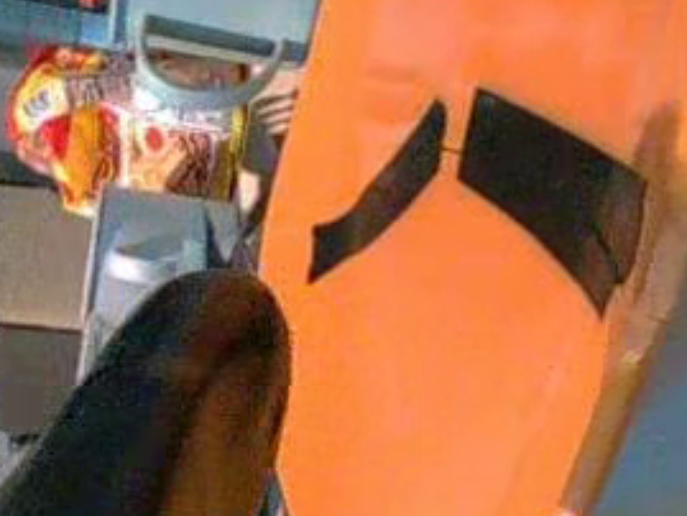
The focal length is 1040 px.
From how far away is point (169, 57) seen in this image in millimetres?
428

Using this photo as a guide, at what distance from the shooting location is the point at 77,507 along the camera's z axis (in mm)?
67

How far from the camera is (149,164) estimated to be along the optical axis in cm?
63.5

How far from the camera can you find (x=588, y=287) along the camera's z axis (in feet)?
0.38

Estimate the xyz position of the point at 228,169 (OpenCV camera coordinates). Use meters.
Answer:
(-0.068, -0.053, 0.633)

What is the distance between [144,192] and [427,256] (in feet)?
1.42

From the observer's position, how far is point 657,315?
9.1 cm

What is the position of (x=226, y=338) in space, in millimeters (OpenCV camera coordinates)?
(-10, 7, 90)

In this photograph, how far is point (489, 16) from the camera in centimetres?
17.4

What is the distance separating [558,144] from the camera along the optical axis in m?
0.14

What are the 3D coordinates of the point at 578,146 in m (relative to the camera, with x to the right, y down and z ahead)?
(0.030, -0.014, 0.129)

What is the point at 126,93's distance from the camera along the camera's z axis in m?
0.66

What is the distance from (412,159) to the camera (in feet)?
0.70
